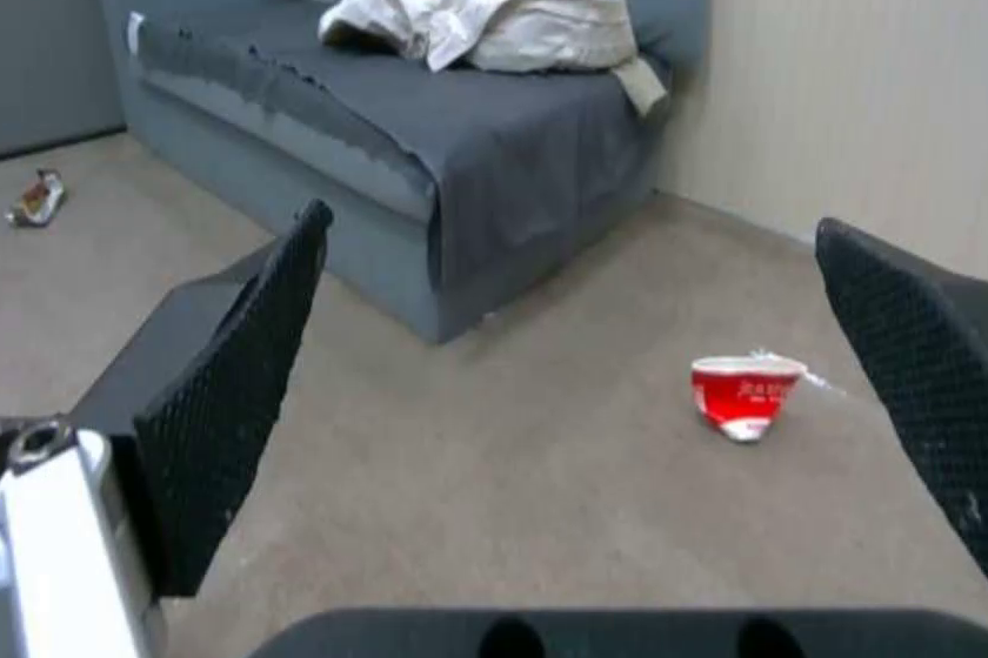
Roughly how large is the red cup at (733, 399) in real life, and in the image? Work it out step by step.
Actual size ≈ 12.1 cm
Edge pixels: (695, 401), (785, 397)
Size in the image = sqrt((785 - 695)^2 + (401 - 397)^2) = 90 px
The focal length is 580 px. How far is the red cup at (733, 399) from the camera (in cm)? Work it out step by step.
Distance = focal length * actual size / size in the image = 580 * 12.1 / 90 = 78.0 cm
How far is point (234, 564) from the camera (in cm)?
64.5
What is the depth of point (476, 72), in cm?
109.2
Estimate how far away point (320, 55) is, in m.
1.128
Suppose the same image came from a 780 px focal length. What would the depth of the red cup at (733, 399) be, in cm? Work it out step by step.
Distance = focal length * actual size / size in the image = 780 * 12.1 / 90 = 104.9 cm
